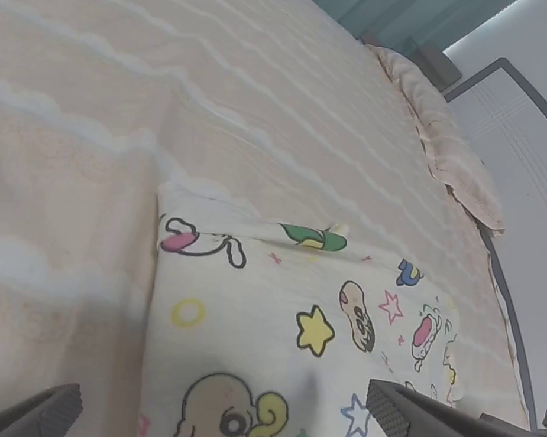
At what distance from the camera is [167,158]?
0.537 feet

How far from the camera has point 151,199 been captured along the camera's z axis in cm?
14.4

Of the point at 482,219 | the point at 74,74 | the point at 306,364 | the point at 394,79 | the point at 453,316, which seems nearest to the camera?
the point at 306,364

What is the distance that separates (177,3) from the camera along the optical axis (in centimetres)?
26.7

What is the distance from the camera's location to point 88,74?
15.3 cm

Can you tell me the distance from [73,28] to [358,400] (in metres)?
0.279

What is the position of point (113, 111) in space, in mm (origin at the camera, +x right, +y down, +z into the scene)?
(-88, -62, 153)

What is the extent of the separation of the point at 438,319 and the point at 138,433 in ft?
0.828

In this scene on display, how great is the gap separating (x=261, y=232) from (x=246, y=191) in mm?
63

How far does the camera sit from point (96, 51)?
0.539 feet

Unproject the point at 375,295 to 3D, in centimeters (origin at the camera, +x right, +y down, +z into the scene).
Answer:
(6.9, 5.0, 20.0)

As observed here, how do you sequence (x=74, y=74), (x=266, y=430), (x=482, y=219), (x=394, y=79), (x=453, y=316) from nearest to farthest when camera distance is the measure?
(x=266, y=430)
(x=74, y=74)
(x=453, y=316)
(x=482, y=219)
(x=394, y=79)

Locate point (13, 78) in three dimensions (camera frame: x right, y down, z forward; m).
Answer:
(-0.131, -0.076, 0.117)

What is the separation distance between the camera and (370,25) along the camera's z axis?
1365mm

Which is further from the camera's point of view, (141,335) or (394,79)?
(394,79)

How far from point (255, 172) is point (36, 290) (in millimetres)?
157

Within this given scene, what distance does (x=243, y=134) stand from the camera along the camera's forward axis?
22.7 cm

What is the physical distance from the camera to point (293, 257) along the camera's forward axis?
0.149m

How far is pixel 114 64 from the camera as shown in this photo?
170mm

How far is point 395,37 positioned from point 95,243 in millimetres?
1765

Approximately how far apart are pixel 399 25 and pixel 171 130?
1652 mm

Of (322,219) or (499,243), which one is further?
(499,243)
